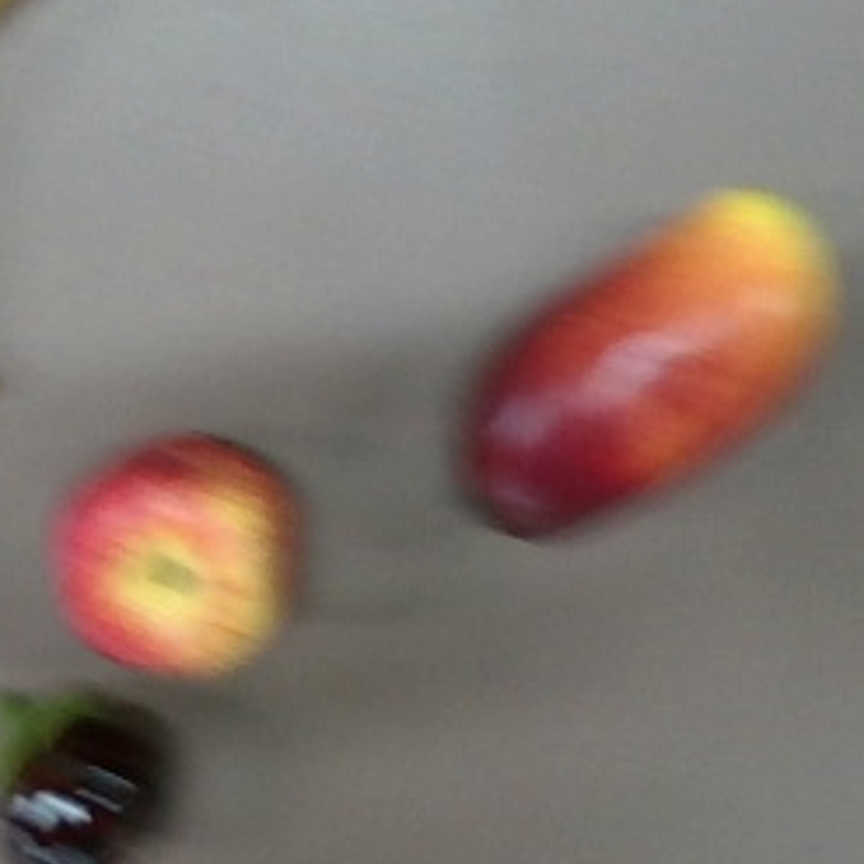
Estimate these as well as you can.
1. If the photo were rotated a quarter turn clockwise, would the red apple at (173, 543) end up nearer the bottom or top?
top
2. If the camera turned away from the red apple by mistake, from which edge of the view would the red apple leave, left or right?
left
